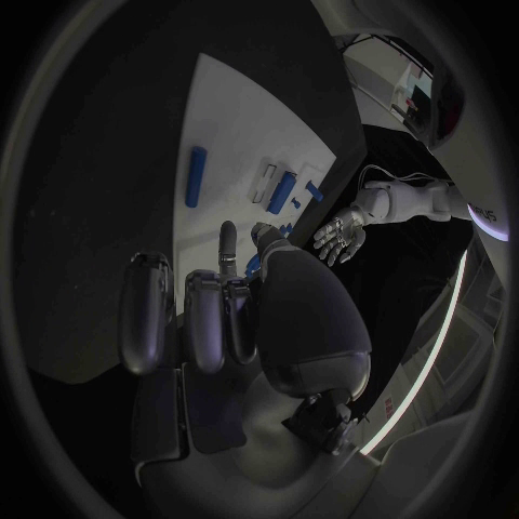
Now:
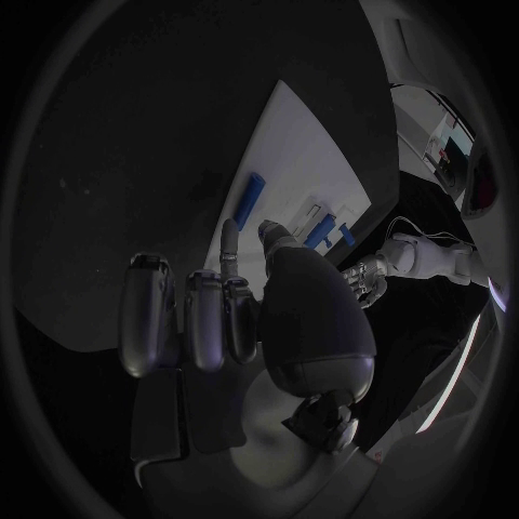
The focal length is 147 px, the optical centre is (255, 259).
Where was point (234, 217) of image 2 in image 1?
[186, 195]
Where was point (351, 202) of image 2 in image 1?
[313, 158]
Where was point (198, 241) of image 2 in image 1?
[159, 228]
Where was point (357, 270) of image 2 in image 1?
[333, 226]
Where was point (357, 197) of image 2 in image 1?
[318, 151]
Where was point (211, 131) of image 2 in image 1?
[148, 120]
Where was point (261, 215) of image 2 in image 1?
[216, 188]
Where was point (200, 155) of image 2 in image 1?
[142, 144]
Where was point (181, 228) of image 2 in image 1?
[140, 220]
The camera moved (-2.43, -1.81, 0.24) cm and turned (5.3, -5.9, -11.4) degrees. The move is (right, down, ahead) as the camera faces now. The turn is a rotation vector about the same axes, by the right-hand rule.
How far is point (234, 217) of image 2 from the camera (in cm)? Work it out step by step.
Match in image 1: (186, 195)
Lens distortion: too large to triangulate
Estimated depth ≈ 14.5 cm
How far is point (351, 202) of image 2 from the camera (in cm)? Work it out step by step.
Match in image 1: (313, 158)
Lens distortion: too large to triangulate
Estimated depth ≈ 24.7 cm
